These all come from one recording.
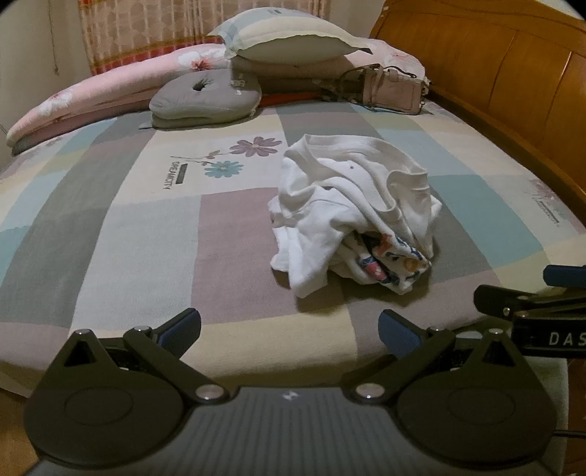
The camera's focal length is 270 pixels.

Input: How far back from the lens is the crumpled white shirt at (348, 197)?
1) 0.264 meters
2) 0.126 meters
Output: 1
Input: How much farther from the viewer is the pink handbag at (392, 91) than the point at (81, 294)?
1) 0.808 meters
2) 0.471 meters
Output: 2
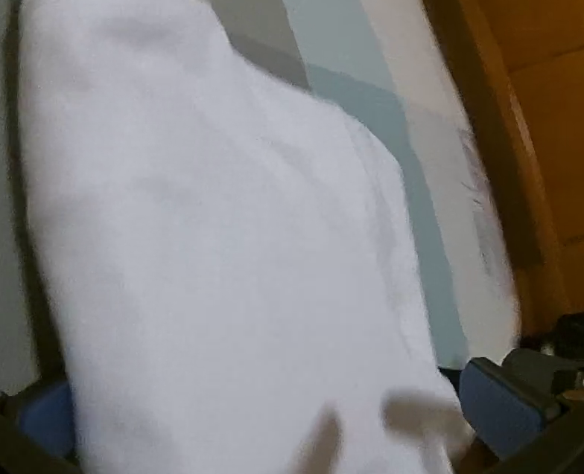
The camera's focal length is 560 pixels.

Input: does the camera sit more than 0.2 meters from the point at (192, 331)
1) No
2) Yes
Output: 1
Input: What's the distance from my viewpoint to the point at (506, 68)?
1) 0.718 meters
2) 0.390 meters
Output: 1
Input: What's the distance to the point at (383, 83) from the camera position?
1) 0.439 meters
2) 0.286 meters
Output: 1
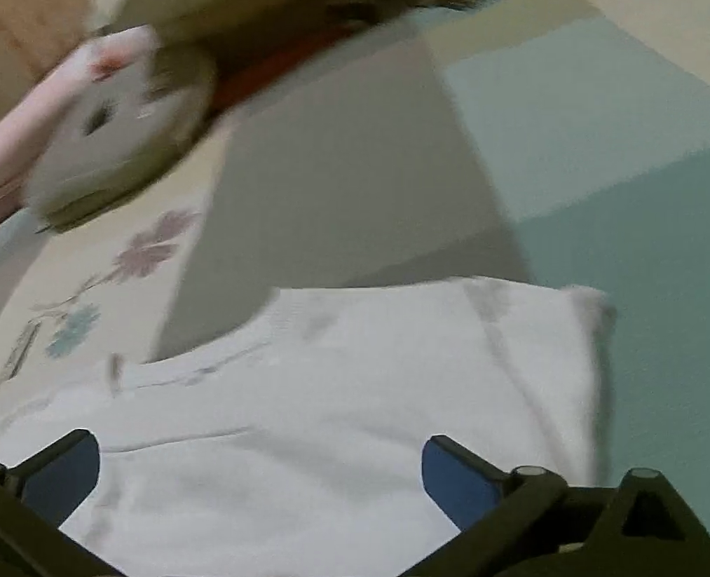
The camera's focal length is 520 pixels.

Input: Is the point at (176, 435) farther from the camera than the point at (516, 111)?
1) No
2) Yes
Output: 1
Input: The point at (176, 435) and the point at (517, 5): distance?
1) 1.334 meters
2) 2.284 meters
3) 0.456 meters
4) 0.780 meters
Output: 3
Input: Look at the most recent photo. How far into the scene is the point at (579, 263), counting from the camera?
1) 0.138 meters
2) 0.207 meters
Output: 2
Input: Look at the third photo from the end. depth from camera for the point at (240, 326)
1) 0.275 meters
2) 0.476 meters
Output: 1
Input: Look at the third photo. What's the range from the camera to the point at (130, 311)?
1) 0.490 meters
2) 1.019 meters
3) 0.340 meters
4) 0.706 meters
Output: 3
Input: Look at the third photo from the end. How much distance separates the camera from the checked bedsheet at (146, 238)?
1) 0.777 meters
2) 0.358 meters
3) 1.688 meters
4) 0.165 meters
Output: 2
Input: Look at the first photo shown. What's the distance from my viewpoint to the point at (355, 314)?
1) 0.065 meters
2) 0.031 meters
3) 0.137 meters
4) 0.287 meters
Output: 4
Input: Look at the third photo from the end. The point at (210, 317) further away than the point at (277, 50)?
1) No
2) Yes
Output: 1
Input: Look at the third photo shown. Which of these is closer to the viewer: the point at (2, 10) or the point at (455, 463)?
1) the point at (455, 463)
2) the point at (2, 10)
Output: 1
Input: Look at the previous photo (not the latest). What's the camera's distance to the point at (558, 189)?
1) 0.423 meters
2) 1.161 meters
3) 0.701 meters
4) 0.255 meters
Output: 3
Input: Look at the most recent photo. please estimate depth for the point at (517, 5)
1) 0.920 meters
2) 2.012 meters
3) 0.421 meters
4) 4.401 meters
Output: 3
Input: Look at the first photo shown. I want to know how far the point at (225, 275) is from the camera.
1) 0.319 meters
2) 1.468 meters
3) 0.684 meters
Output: 1
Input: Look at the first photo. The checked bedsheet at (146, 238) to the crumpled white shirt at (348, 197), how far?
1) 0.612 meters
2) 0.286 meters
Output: 2
